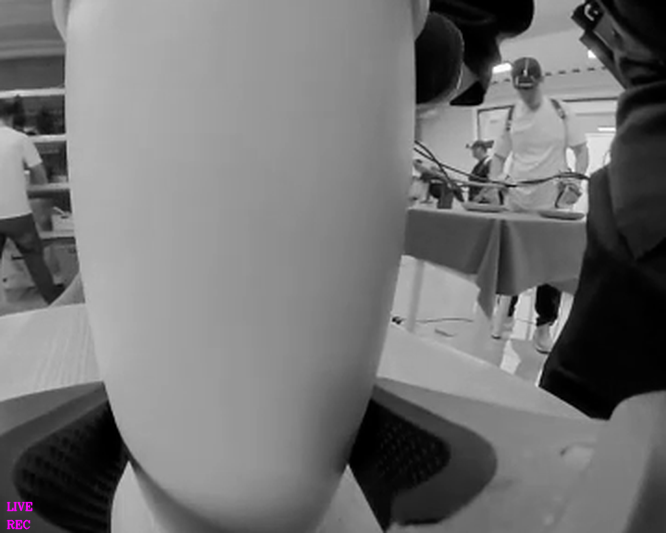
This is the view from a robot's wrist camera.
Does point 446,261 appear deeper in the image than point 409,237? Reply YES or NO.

NO.

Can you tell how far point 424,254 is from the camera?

1.48 meters.

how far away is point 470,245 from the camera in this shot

1.17 meters.

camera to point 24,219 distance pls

1.14 meters.

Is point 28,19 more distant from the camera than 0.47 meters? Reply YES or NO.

YES.

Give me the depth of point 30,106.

1.21 meters.

